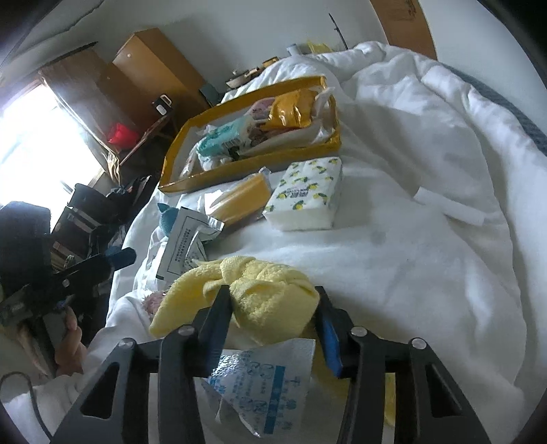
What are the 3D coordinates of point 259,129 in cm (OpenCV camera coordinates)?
(-1.5, -14.6, 26.3)

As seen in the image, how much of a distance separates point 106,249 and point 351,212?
1.634 m

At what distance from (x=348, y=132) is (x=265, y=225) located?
209mm

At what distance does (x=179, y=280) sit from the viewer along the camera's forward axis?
0.472 feet

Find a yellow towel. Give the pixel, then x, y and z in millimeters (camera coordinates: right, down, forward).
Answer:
[269, 290], at (0, 27, 101)

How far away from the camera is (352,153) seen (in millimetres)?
242

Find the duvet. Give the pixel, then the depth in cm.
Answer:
(427, 222), 13.0 cm

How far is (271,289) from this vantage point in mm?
101

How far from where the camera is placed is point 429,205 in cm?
14.9

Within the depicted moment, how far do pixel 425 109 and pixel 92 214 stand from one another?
6.646 ft

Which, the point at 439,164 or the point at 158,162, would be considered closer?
the point at 439,164

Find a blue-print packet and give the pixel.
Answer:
(263, 382)

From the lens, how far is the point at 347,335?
7.4 centimetres

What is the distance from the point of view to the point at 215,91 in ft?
7.056

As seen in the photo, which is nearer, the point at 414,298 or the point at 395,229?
the point at 414,298

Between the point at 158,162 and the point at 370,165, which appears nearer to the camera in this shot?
the point at 370,165

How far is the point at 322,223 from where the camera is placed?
15.7 centimetres

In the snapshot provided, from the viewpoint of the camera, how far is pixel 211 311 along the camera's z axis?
9.3 cm

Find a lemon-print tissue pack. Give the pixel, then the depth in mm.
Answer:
(307,194), 157 mm

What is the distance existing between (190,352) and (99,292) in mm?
1482

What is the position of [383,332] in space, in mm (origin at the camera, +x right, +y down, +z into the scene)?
(63, 55, 96)
